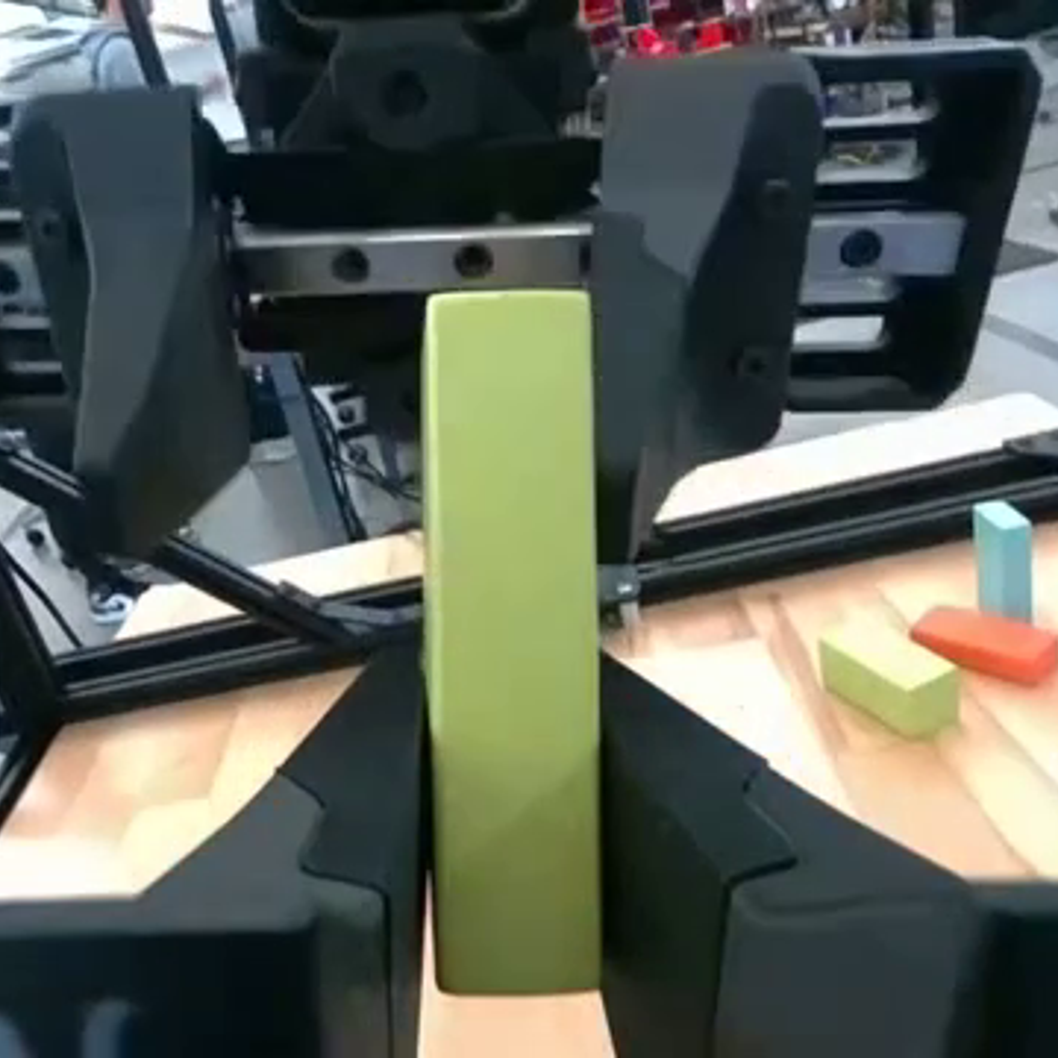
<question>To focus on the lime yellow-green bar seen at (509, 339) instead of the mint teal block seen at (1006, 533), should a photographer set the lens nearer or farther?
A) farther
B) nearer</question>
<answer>B</answer>
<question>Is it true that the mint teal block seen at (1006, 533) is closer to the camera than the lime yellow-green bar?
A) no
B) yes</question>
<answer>A</answer>
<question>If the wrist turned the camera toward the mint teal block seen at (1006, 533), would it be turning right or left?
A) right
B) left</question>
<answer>A</answer>
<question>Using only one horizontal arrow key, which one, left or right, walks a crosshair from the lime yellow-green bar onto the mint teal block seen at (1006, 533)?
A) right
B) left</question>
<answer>A</answer>
